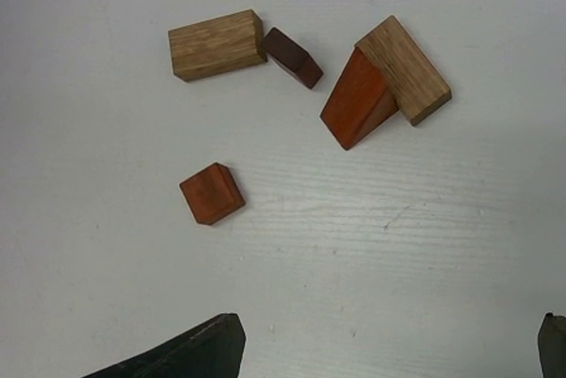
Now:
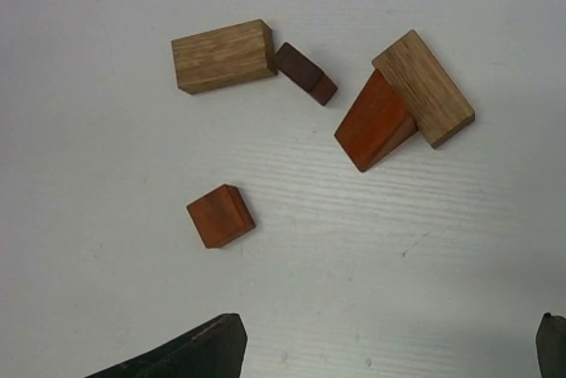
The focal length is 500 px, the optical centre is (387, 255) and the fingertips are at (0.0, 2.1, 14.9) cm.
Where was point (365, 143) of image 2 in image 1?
[348, 120]
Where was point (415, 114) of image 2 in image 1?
[395, 92]
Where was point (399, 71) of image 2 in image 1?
[380, 53]
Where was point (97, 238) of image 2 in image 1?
[94, 219]
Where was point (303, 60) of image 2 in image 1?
[290, 43]
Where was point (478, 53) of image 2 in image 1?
[454, 38]
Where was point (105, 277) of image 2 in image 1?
[101, 257]
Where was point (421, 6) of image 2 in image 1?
out of view
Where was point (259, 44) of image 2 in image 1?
[250, 32]
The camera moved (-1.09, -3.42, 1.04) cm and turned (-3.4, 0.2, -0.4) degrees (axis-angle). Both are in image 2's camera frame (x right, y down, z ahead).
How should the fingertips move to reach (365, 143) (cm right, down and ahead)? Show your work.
In image 1: (348, 120)
Lens distortion: small
Corrected for the turn = (348, 120) rotated by (3.4, -0.2, 0.4) degrees = (347, 87)
Parallax in y = 87 - 143 = -56 px
Pixels from centre = 87 - 255 = -168 px
Depth = (focal length * move down - pixels from centre * move ahead) / parallax = (500 * (-3.42) - (-168) * 1.04) / (-56) = (-1710 - (-174.72)) / (-56) = -1535.28 / (-56) = 27.4 cm
Right of the camera = (x - centre x) * depth / focal length = (365 - 387) * 27.4 / 500 = -1.2 cm
Down from the camera = (y - centre y) * depth / focal length = (143 - 255) * 27.4 / 500 = -6.1 cm
From the fingertips = (right, down, depth) - fingertips = (-1.2, -6.1, 27.4) - (0.0, 2.1, 14.9) = (-1.2, -8.2, 12.5) cm
Between the fingers? no
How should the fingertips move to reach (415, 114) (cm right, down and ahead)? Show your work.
In image 1: (395, 92)
Lens distortion: small
Corrected for the turn = (395, 92) rotated by (3.4, -0.2, 0.4) degrees = (395, 59)
Parallax in y = 59 - 114 = -55 px
Pixels from centre = 59 - 255 = -196 px
Depth = (focal length * move down - pixels from centre * move ahead) / parallax = (500 * (-3.42) - (-196) * 1.04) / (-55) = (-1710 - (-203.84)) / (-55) = -1506.16 / (-55) = 27.4 cm
Right of the camera = (x - centre x) * depth / focal length = (415 - 387) * 27.4 / 500 = 1.5 cm
Down from the camera = (y - centre y) * depth / focal length = (114 - 255) * 27.4 / 500 = -7.7 cm
From the fingertips = (right, down, depth) - fingertips = (1.5, -7.7, 27.4) - (0.0, 2.1, 14.9) = (1.5, -9.8, 12.5) cm
Between the fingers? no
